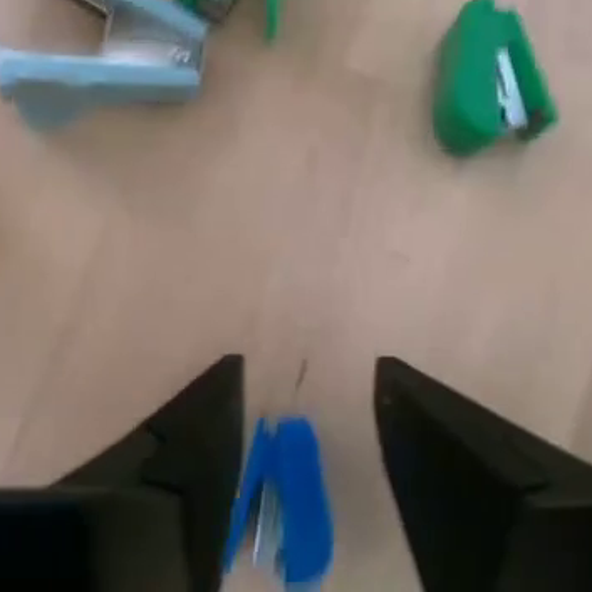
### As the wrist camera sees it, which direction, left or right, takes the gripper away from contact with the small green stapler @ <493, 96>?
left

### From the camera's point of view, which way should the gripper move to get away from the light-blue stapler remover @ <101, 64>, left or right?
right

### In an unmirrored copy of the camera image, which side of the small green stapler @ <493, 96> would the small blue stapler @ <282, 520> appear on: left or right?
left

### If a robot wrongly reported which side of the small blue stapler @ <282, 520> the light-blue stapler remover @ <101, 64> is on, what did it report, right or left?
right

